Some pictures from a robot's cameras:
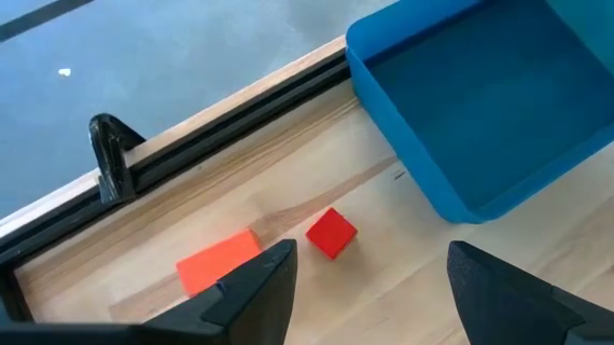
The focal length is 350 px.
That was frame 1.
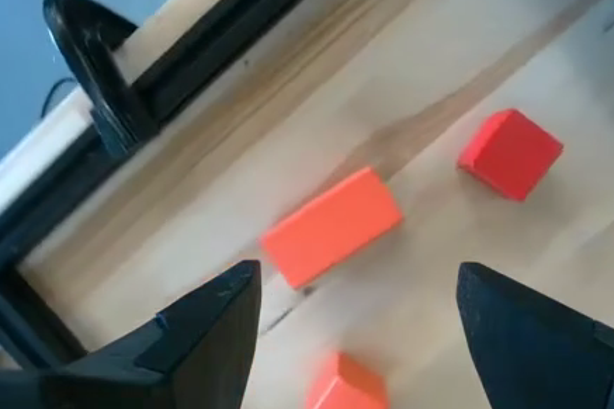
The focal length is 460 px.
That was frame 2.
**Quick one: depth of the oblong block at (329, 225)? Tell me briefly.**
Looks like 20.1 centimeters.

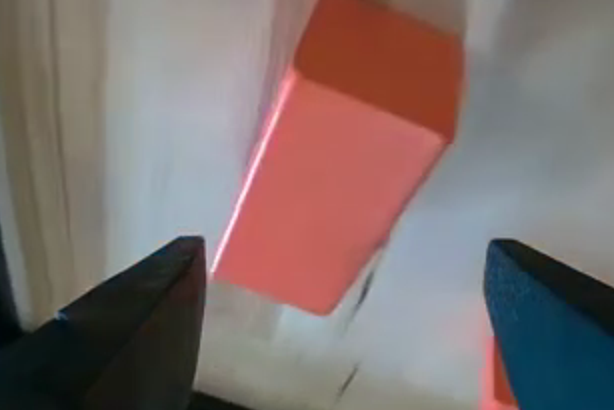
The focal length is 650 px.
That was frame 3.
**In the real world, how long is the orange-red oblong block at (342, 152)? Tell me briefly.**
About 6.5 centimeters.

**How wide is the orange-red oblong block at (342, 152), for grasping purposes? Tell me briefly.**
Looks like 2.7 centimeters.

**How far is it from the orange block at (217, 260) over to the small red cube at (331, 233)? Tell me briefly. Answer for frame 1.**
Estimated: 8.7 centimeters.

